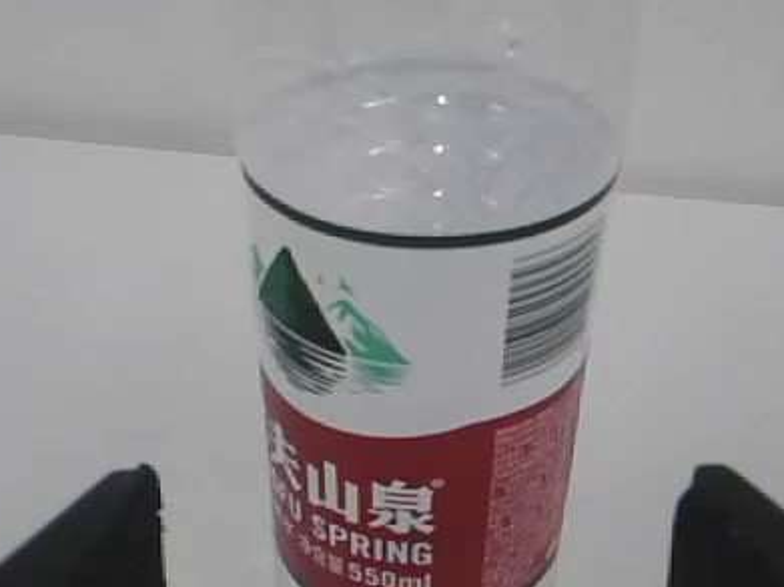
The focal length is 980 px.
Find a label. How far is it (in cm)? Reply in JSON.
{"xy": [424, 357], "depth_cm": 15.2}
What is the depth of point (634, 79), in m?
0.392
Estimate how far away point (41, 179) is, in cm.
40.8
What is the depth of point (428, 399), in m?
0.157
